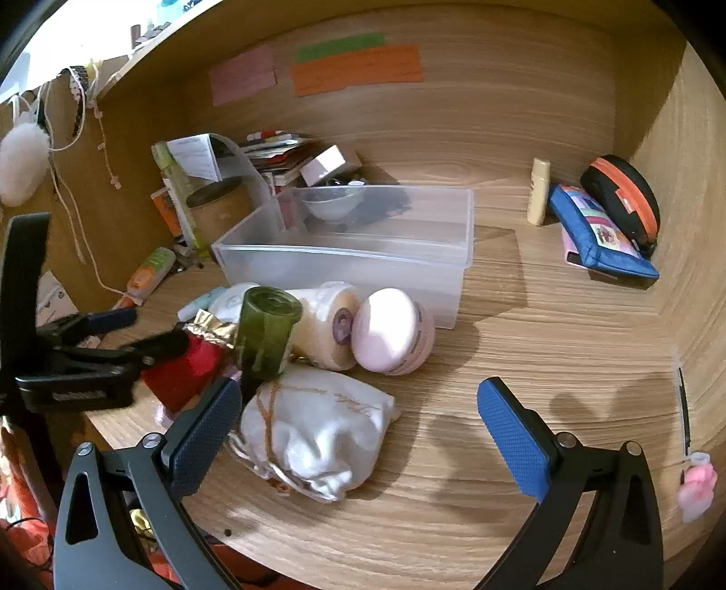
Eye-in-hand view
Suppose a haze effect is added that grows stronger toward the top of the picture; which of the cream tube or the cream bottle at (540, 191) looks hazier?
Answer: The cream bottle
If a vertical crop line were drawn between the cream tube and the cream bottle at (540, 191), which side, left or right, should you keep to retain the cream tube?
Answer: Left
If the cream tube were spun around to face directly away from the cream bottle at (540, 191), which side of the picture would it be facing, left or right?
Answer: Left
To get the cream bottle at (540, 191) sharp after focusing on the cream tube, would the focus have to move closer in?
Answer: No
